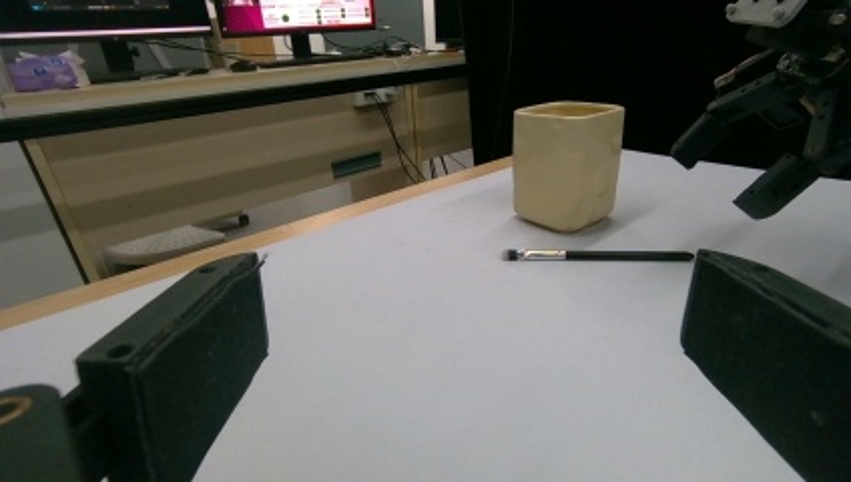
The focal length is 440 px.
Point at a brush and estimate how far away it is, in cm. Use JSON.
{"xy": [601, 258], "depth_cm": 36.5}
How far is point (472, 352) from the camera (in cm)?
26.9
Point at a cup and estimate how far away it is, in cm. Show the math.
Pixel: (566, 163)
Endpoints: (513, 163), (619, 170)
Size in pixels = sqrt((619 - 513)^2 + (170 - 163)^2) = 106 px
Physical size: about 9.9 cm
Distance = focal length * physical size / size in pixels = 440 * 9.9 / 106 = 41.1 cm
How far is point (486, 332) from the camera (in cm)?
28.6
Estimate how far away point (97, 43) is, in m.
1.505
